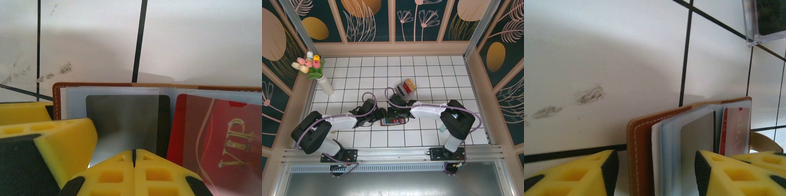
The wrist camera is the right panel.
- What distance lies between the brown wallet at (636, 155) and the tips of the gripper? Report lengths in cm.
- 2.2 cm from the fingertips.
